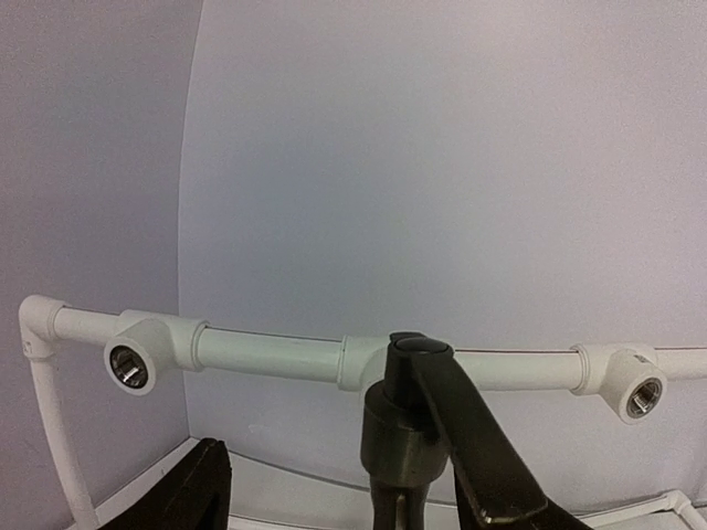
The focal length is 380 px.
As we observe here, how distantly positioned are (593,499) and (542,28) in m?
0.797

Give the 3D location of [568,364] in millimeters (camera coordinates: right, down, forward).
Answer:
(135, 60, 198)

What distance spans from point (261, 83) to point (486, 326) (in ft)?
1.739

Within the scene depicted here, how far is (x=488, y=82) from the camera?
0.484 m

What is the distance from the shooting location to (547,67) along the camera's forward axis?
0.455m

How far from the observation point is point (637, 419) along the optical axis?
0.548ft

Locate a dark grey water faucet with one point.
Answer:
(403, 436)

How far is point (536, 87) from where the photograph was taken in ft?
1.524

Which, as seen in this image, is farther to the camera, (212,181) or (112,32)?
(212,181)

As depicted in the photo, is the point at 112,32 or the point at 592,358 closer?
the point at 592,358

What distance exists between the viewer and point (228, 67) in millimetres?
595

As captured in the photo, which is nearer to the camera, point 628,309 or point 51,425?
point 51,425

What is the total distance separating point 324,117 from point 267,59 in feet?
0.520

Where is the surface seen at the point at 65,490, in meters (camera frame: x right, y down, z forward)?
(-0.265, 0.213, 0.246)

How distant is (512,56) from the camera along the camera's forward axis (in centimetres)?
46.8

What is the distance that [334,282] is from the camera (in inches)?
22.92

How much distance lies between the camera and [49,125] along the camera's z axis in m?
0.365

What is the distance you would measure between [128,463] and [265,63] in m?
0.742
